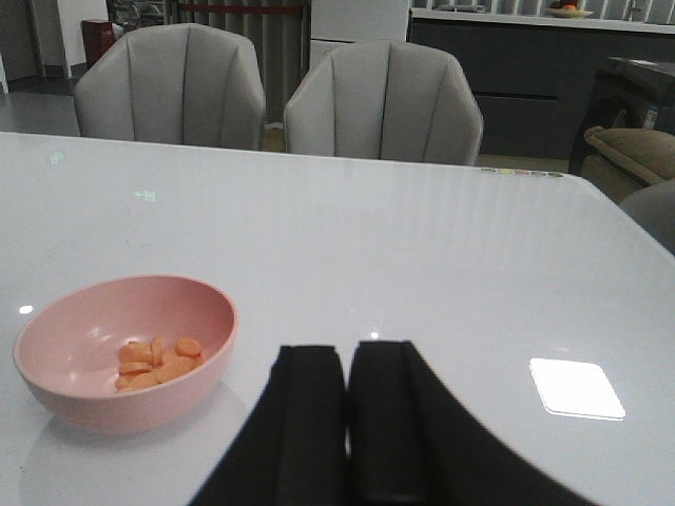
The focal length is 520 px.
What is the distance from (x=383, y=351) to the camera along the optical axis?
114 millimetres

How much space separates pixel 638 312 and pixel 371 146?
910mm

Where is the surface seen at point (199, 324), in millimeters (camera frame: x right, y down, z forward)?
(-102, 63, 396)

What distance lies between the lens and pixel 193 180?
766mm

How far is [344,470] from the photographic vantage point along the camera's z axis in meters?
0.081

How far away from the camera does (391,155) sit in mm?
1332

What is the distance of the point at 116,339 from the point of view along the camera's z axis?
1.258 feet

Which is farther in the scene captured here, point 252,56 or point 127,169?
point 252,56

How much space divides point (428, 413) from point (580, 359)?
1.303 ft

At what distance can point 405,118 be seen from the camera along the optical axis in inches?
51.30

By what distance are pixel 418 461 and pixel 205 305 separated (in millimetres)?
330

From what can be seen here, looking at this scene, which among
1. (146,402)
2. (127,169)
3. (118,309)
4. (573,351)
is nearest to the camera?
(146,402)

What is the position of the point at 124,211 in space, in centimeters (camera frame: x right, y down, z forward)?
(-26.2, -3.7, 65.3)

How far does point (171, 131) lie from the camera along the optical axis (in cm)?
140.8

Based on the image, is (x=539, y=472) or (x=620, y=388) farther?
(x=620, y=388)

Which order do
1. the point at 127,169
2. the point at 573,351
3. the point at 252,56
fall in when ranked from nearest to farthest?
the point at 573,351 < the point at 127,169 < the point at 252,56

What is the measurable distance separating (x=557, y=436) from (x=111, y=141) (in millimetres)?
845

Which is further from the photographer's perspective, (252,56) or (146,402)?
(252,56)

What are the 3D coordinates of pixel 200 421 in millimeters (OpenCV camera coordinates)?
(-88, 119, 346)

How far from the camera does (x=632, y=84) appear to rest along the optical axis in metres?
1.809

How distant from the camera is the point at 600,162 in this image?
1528 millimetres

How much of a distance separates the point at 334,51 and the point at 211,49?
322mm

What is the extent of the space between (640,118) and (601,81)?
0.394 meters
